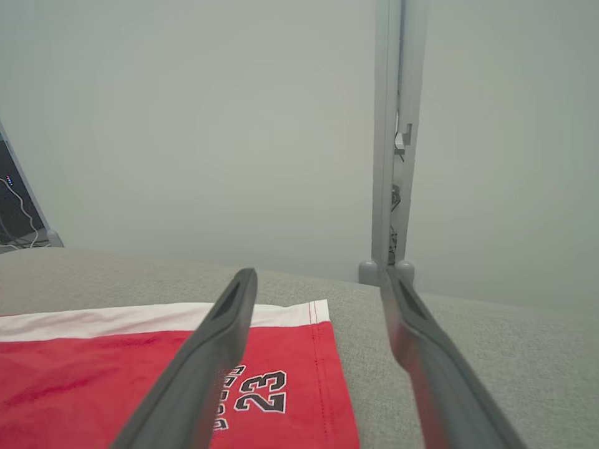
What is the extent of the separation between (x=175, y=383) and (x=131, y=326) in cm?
22.1

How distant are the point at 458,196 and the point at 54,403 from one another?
1.876ft

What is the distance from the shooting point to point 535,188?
47.6 cm

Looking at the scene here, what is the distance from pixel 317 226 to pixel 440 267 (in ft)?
0.850

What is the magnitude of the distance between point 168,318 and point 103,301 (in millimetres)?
132

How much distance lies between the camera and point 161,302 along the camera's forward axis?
1.075ft

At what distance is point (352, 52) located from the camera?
1.626 feet

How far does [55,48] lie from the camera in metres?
0.682

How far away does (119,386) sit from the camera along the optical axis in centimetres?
19.9

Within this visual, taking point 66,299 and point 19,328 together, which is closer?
point 19,328

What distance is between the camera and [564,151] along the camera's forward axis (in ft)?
1.454

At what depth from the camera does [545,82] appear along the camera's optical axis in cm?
42.4

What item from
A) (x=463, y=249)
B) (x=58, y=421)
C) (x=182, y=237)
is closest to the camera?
(x=58, y=421)

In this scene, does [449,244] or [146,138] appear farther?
[146,138]

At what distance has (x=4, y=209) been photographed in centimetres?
148.1

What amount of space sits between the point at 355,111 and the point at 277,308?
1.251 feet

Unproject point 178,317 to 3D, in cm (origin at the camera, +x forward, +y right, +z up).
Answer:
(25.7, -10.2, -7.9)

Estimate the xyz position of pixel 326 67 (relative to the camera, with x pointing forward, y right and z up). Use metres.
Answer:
(0.517, 0.044, 0.255)

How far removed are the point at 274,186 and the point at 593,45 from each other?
0.528m

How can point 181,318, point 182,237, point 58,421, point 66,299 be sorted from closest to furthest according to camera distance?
point 58,421, point 181,318, point 66,299, point 182,237

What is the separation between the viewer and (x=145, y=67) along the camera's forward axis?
0.631 m

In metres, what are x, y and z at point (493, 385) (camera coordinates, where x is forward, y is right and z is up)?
(0.201, 0.138, -0.114)

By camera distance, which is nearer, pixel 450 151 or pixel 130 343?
pixel 130 343
